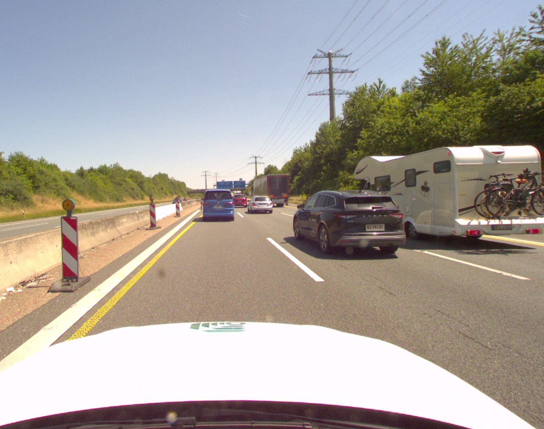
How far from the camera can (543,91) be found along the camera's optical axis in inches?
943

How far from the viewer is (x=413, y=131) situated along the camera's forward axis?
2811cm

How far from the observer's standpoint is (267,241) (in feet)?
37.2

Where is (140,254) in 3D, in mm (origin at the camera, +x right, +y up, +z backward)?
(-3409, -1025, -8382)

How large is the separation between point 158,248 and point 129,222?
5.85 metres

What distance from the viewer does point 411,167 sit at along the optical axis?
1189 cm

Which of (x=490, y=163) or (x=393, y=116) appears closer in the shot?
(x=490, y=163)

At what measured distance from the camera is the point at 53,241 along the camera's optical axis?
23.9 feet

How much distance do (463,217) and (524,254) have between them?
4.65 feet

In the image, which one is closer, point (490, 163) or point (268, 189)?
point (490, 163)

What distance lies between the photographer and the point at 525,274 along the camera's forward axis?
7159mm

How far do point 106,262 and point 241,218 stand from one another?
1479 centimetres

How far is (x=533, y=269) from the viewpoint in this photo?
7571 mm

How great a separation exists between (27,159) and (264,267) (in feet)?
222

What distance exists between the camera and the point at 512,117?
24.0 m

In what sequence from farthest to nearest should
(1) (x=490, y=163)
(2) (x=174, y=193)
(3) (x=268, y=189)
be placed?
1. (3) (x=268, y=189)
2. (2) (x=174, y=193)
3. (1) (x=490, y=163)

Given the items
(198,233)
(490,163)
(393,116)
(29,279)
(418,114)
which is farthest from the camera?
(393,116)

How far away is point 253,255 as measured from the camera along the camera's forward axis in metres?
8.75

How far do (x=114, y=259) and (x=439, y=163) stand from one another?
9.23 metres

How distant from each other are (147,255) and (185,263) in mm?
1447

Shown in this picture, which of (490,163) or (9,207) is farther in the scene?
(9,207)

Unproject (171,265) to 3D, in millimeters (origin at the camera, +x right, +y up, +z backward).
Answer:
(-2245, -1097, -7288)

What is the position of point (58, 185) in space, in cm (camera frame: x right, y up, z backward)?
(-3637, 483, -5262)
